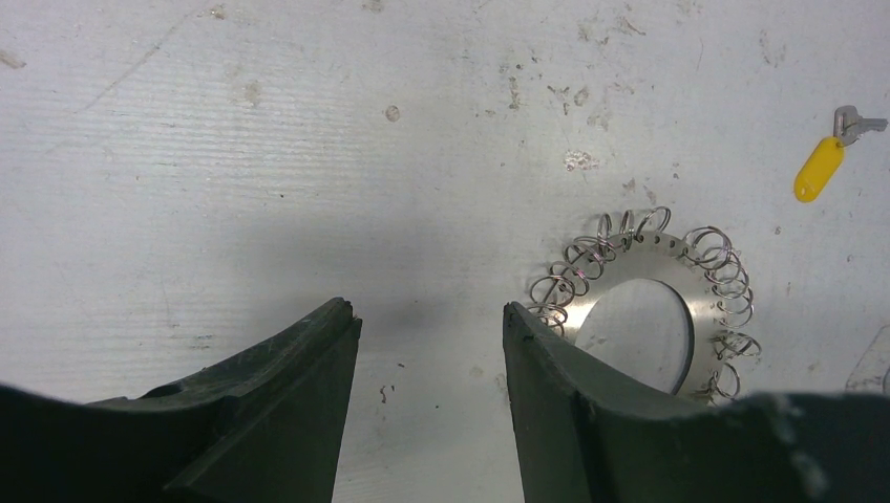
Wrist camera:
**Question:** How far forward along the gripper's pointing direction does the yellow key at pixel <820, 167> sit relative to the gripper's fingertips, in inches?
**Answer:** Close to 6.0 inches.

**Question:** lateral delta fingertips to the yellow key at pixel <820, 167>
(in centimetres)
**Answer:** Maybe 25.1 centimetres right.

